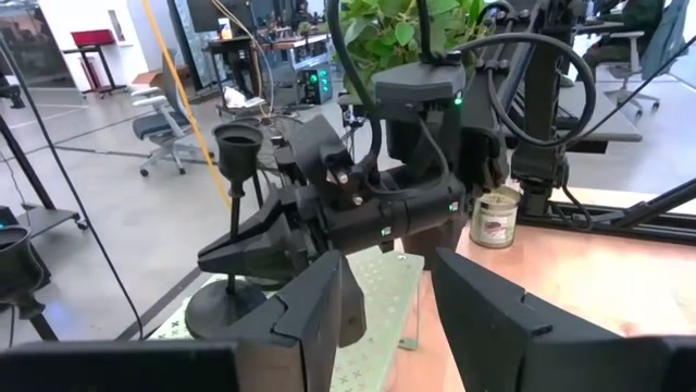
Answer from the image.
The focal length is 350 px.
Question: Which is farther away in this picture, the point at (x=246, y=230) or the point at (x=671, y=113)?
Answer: the point at (x=671, y=113)

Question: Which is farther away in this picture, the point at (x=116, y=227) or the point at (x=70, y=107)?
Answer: the point at (x=70, y=107)

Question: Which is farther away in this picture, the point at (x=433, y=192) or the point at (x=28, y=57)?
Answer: the point at (x=28, y=57)

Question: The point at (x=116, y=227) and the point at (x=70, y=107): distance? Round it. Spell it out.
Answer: thirteen feet

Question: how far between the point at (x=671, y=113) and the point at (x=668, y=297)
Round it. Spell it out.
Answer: fourteen feet

